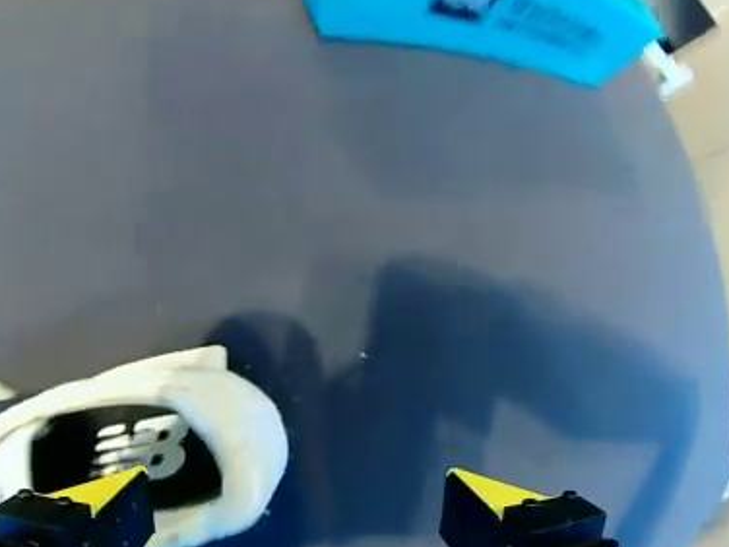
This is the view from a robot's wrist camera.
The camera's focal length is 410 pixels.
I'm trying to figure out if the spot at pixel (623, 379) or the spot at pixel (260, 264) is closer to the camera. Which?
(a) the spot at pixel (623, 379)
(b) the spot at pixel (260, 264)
b
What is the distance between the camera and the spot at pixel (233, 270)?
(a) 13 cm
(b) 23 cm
b
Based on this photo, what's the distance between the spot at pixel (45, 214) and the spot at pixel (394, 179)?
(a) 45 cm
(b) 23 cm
b
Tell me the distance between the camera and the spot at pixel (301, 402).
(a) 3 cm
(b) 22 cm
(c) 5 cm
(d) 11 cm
b
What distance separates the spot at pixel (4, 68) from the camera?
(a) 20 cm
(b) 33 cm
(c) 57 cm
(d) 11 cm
a
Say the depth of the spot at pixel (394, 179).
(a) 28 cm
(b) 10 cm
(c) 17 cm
a
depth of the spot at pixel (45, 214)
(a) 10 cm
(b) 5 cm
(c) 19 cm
c
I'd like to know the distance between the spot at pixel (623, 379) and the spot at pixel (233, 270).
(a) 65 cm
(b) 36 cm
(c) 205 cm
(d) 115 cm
b
